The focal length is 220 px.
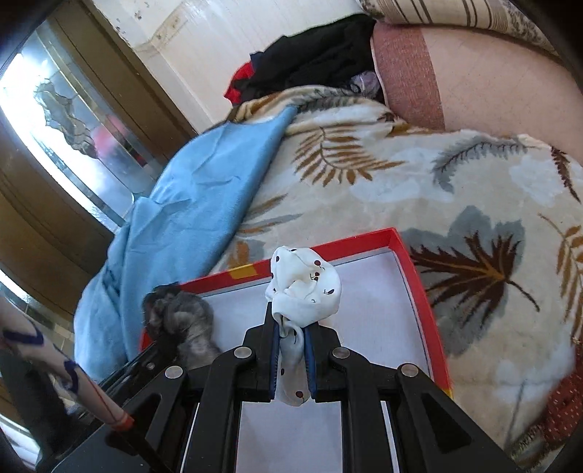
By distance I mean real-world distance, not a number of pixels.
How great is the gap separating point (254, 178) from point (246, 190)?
2.4cm

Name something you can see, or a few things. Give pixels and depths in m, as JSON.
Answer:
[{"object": "leaf-print blanket", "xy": [383, 189], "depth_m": 0.221}, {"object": "white scrunchie", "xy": [304, 287], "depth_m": 0.105}]

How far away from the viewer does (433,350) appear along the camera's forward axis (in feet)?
0.36

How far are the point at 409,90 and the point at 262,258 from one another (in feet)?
1.18

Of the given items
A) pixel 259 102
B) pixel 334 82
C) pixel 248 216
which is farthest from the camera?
pixel 259 102

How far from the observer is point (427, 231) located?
0.568 ft

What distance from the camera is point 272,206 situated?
10.98 inches

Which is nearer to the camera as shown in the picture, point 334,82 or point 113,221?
point 334,82

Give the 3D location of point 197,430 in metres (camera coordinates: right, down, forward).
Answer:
(-0.022, 0.045, 0.039)

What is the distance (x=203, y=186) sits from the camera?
373mm

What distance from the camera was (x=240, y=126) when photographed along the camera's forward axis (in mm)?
423

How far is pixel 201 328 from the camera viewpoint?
156 mm

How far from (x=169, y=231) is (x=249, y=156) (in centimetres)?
17.8

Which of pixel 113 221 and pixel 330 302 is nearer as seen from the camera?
pixel 330 302

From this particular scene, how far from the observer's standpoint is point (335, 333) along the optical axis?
0.296 feet

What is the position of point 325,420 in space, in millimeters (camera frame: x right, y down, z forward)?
(26, 115, 119)

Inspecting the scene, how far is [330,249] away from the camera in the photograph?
6.98 inches

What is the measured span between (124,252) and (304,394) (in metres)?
0.45
